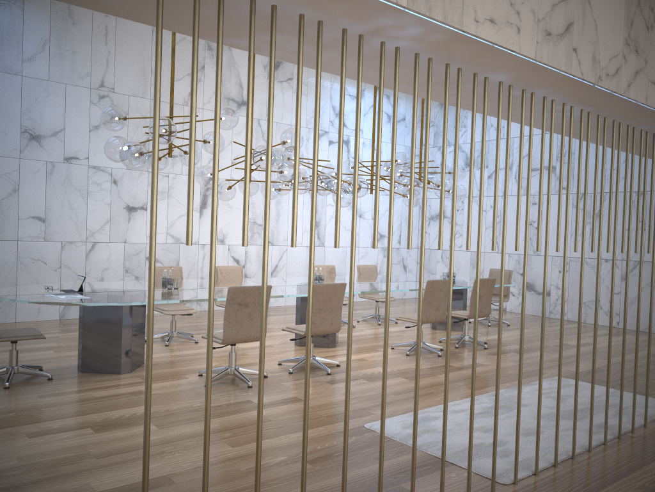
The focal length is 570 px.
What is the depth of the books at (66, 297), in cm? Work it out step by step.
Edge pixels: (48, 296), (83, 296)
Physical span ≈ 33.8 cm
Span in the image = 83 − 48 = 35 px
Depth = focal length × physical span / span in the image = 570 × 33.8 / 35 = 550.5 cm
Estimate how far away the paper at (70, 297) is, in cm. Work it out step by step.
Edge pixels: (52, 297), (89, 297)
Physical span ≈ 35.5 cm
Span in the image = 89 − 52 = 37 px
Depth = focal length × physical span / span in the image = 570 × 35.5 / 37 = 546.9 cm
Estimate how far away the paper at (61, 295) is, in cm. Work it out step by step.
Edge pixels: (46, 296), (82, 295)
Physical span ≈ 35.5 cm
Span in the image = √((82 − 46)² + (296 − 295)²) = 36 px
Depth = focal length × physical span / span in the image = 570 × 35.5 / 36 = 562.1 cm
